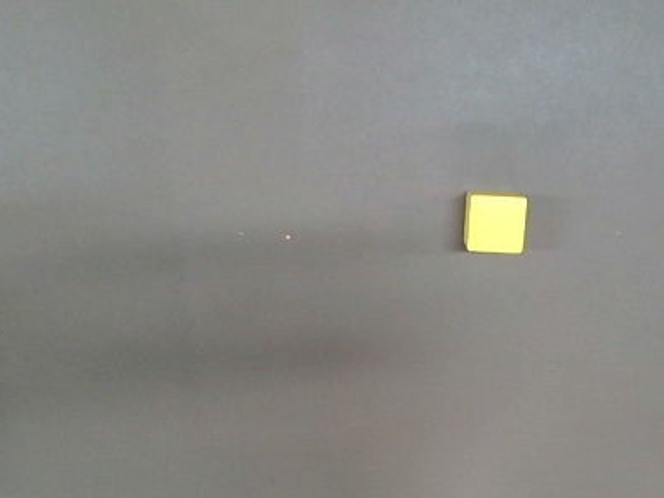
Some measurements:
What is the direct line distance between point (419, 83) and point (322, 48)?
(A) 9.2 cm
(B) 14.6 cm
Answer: A
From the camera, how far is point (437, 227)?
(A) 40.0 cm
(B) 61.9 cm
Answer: B
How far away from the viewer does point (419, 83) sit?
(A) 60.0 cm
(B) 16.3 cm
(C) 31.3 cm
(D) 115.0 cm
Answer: A
